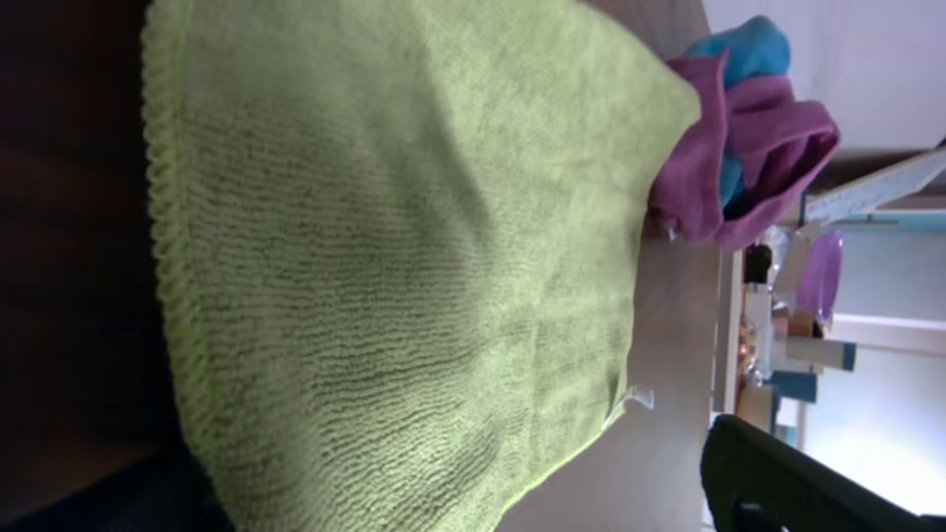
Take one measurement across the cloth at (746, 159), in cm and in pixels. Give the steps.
Real size ≈ 15.3 cm
Edges: (734, 249), (757, 78)
Size in pixels = √((757 − 734)² + (249 − 78)²) = 173 px
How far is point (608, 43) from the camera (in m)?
0.223
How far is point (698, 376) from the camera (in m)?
0.628
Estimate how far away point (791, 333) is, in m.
1.662
